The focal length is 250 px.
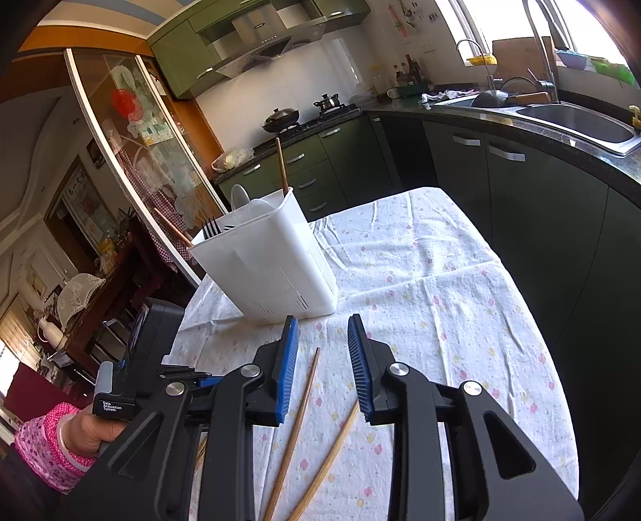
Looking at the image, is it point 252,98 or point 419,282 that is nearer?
point 419,282

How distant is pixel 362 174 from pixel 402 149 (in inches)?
24.20

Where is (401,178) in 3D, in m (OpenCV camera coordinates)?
(0.566, -0.585, 1.543)

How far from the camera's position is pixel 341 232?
463 millimetres

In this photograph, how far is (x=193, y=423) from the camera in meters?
0.061

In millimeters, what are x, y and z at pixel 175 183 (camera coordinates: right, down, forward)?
(-903, -515, 1312)

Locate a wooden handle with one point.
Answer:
[281,166]

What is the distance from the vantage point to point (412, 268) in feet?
1.033

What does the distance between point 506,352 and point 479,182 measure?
658 millimetres

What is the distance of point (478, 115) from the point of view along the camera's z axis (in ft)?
1.574

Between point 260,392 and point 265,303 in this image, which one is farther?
point 265,303

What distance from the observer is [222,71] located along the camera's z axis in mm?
1396

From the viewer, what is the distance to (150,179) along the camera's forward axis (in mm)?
1087

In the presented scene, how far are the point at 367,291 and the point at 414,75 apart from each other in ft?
5.893

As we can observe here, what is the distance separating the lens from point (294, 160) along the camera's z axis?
5.655 feet

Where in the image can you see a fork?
(211, 231)

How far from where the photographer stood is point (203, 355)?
0.355m

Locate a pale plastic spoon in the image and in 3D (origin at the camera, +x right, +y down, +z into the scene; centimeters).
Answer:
(257,209), at (-7.2, -6.6, 28.1)

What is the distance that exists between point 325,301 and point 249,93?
7.585ft

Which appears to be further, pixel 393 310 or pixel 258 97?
pixel 258 97
